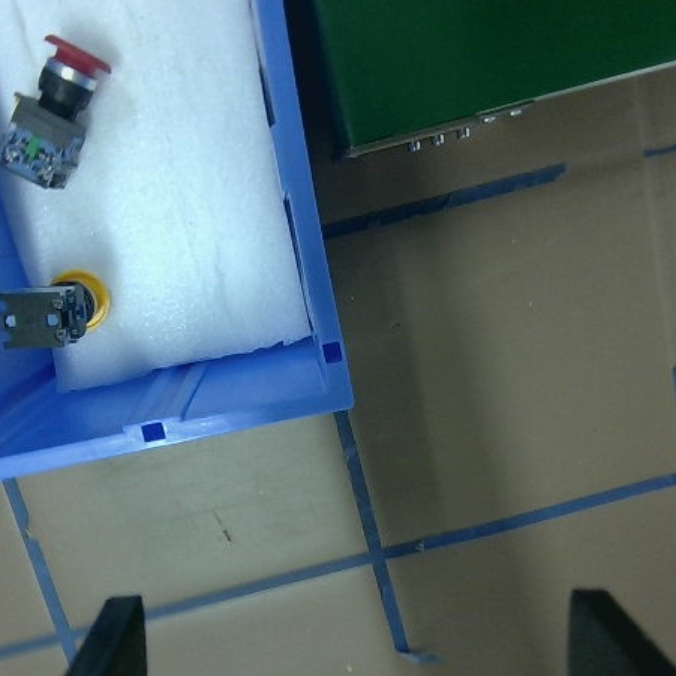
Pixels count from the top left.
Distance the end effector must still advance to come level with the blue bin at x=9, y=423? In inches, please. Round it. around 9 in
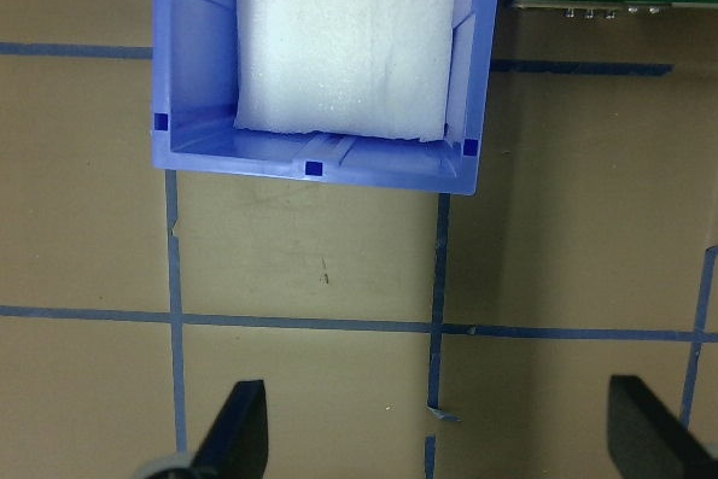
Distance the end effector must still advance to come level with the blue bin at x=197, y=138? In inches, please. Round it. around 9 in
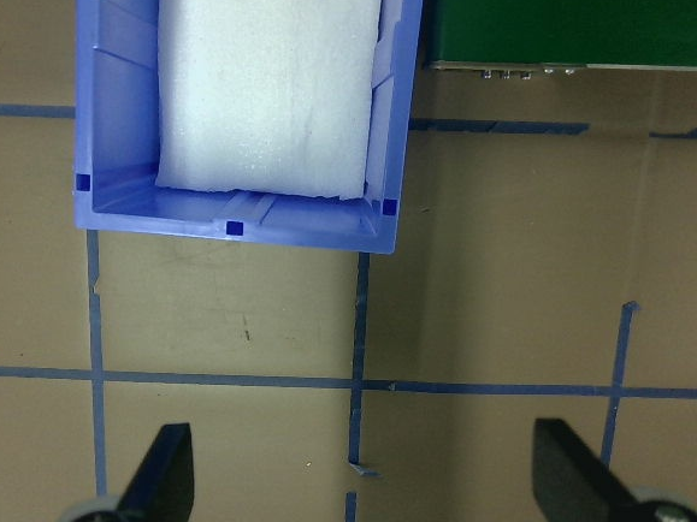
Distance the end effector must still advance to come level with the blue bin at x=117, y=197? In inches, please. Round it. around 9 in
